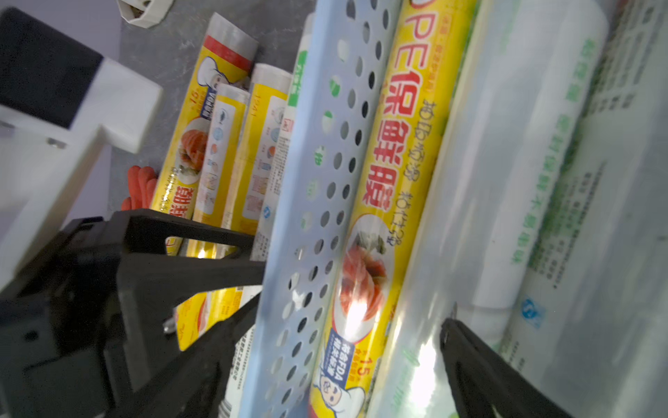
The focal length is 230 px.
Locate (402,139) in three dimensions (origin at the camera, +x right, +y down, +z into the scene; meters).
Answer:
(0.034, -0.030, 0.116)

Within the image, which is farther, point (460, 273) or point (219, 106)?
point (219, 106)

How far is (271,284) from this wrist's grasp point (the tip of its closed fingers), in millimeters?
35

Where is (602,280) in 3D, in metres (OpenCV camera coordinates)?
(0.094, 0.025, 0.081)

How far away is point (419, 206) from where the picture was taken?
0.121m

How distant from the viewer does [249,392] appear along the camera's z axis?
0.111 meters

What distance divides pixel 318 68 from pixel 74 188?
0.101 meters

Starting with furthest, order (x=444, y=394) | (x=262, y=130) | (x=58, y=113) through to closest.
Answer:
1. (x=262, y=130)
2. (x=444, y=394)
3. (x=58, y=113)

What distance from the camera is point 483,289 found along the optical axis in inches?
3.73

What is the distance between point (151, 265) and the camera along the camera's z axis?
0.096 metres

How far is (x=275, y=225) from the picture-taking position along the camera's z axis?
0.102m

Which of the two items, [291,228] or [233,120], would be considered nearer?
[291,228]

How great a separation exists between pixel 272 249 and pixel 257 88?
12.6 cm

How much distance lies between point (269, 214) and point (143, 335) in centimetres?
8.3

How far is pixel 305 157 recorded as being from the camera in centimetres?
10.0

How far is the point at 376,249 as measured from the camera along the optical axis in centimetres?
12.3

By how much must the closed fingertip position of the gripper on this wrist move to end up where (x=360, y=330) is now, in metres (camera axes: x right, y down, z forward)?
(0.014, 0.014, 0.034)

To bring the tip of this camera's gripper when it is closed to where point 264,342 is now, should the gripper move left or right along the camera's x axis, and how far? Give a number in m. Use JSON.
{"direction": "left", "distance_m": 0.033}

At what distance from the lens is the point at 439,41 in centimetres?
11.0

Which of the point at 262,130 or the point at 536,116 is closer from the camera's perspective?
the point at 536,116

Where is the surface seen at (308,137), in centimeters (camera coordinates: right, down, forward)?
(-1.1, -2.6, 9.8)

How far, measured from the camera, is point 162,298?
92mm

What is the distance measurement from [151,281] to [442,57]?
15.3 centimetres

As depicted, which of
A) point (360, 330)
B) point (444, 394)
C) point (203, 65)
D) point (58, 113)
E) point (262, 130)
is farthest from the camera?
point (203, 65)

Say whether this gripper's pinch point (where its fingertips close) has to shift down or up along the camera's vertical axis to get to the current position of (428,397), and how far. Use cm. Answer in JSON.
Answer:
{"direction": "down", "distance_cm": 3.0}

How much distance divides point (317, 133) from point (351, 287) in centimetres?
7.9

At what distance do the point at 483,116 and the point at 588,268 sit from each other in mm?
64
